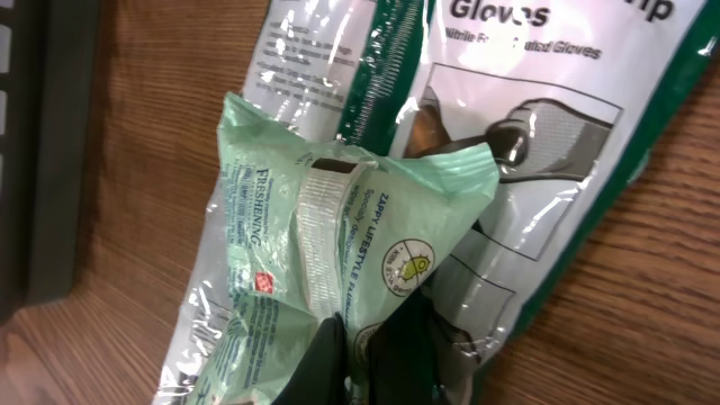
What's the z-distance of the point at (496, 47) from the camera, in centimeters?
9.2 cm
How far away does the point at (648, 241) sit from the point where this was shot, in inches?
3.4 in
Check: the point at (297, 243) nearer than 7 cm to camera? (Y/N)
N
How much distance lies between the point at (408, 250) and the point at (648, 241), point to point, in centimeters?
5.9 cm
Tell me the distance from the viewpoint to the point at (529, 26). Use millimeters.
87 mm
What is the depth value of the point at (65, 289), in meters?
0.267 m
